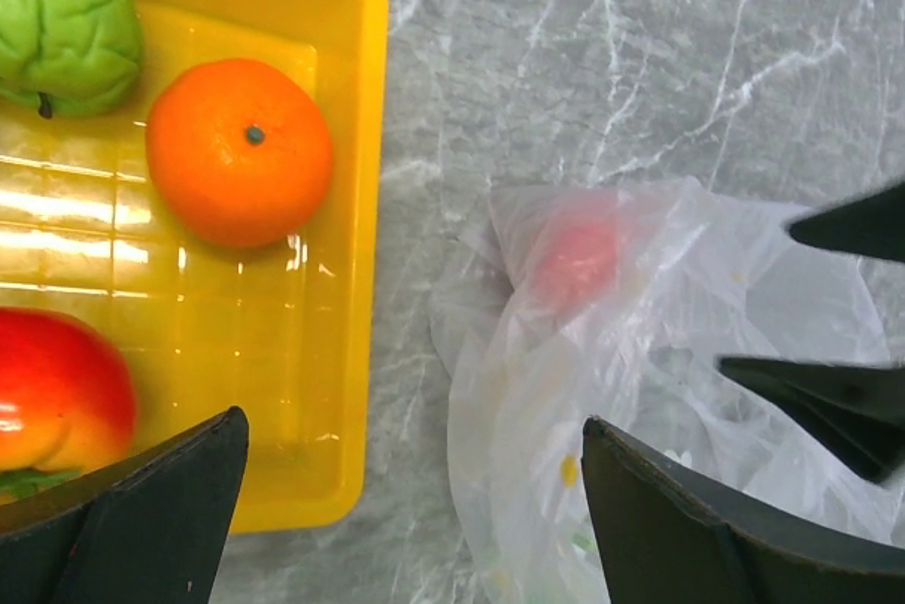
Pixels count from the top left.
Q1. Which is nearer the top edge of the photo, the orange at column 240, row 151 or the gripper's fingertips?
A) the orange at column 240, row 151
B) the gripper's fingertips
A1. A

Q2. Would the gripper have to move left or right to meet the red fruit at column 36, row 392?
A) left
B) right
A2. A

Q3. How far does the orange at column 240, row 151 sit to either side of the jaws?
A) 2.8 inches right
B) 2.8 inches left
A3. B

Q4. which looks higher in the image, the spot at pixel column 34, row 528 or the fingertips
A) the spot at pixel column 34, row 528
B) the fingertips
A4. B

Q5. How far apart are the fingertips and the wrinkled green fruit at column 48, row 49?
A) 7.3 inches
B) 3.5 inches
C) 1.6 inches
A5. A

